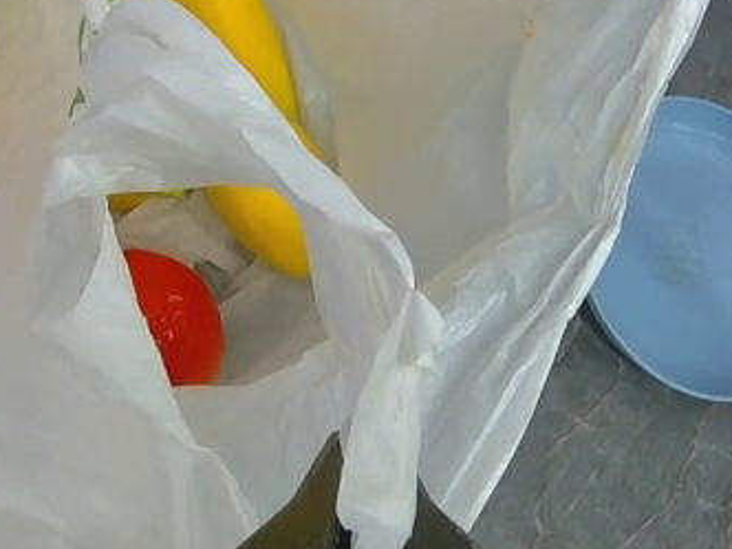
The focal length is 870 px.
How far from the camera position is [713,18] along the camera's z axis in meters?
0.64

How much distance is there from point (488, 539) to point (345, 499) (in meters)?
0.39

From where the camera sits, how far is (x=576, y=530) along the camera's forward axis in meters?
0.49

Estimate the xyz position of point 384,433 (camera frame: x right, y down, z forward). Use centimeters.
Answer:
(0.2, 2.1, 11.3)

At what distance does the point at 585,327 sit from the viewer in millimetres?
527

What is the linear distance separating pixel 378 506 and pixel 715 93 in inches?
23.18

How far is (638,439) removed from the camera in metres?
0.52

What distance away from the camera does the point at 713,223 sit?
0.58 metres

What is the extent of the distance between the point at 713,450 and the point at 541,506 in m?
0.13

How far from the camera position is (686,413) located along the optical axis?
0.53 meters

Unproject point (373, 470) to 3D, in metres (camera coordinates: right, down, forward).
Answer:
(0.001, 0.025, 0.111)

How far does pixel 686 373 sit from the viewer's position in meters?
0.53

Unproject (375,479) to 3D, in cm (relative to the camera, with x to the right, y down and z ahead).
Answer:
(0.1, 2.6, 11.0)

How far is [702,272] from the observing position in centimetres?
56.3

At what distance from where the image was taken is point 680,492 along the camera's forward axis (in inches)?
20.30
